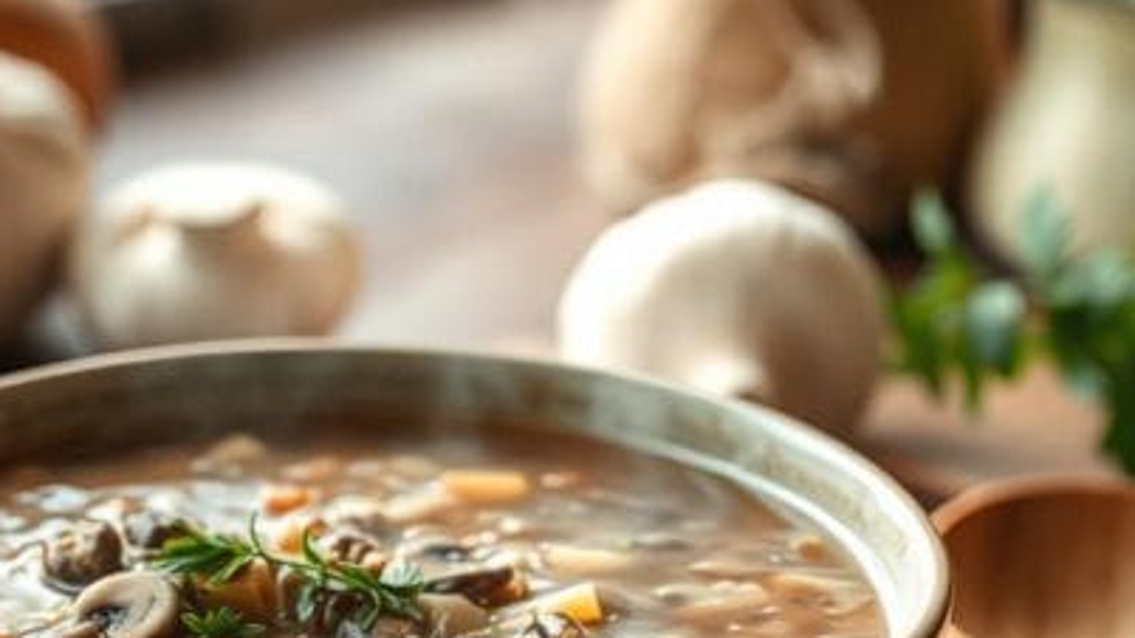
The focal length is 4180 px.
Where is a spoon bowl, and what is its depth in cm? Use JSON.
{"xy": [1105, 597], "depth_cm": 67.0}
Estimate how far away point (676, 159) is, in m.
0.875
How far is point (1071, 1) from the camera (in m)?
0.826
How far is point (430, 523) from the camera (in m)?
0.626
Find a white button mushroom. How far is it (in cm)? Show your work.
Location: (735, 300)
Opposite edges: (574, 272), (882, 326)
Size in the image = sqrt((882 - 574)^2 + (326 - 272)^2) = 313 px
True size ≈ 5.5 cm
Distance = focal length * true size / size in the image = 4180 * 5.5 / 313 = 73.5 cm
